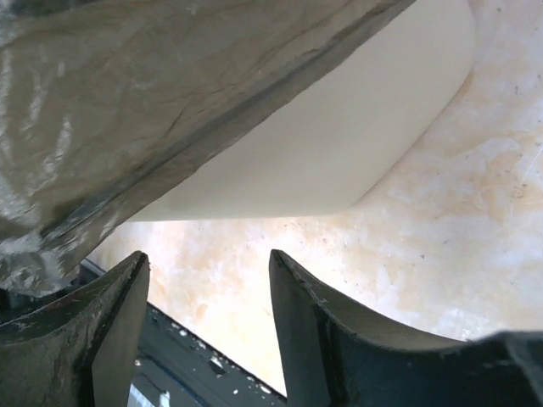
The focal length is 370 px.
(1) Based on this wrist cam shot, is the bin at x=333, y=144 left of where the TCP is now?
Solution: no
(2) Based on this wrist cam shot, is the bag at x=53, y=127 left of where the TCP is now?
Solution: yes
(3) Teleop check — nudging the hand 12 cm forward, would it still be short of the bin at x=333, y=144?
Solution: no
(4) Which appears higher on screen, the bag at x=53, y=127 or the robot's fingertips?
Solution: the bag at x=53, y=127
